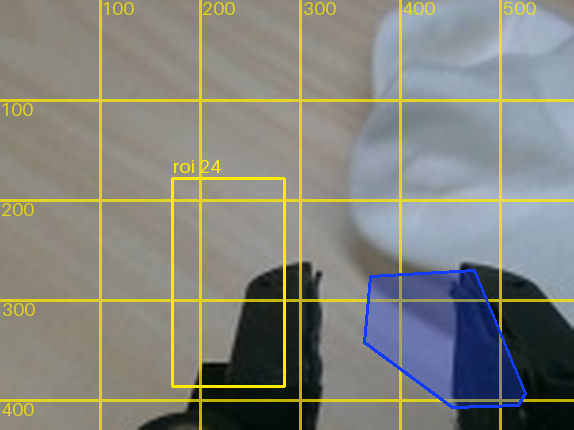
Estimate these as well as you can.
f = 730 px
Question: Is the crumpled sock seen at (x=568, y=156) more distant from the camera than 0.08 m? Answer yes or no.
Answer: yes

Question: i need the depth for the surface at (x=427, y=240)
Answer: about 0.167 m

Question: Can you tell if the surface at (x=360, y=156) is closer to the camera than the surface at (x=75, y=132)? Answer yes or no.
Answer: yes

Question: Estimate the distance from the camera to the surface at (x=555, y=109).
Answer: about 0.170 m

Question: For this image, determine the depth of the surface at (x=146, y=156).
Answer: about 0.199 m

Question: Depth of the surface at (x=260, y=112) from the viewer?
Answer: about 0.204 m

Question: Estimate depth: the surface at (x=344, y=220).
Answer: about 0.183 m

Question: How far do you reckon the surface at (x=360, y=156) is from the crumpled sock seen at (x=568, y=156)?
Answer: about 0.048 m

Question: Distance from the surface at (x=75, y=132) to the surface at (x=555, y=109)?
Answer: about 0.125 m

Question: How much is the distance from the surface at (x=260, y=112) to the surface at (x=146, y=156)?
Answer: about 0.033 m

